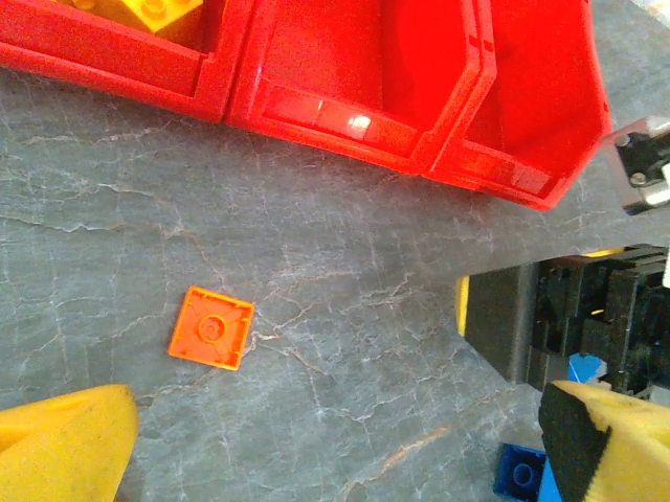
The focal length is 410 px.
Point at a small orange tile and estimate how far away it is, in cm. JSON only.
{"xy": [215, 321], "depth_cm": 19.4}
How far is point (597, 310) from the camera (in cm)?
18.1
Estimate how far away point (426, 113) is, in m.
0.238
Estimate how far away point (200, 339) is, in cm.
18.9
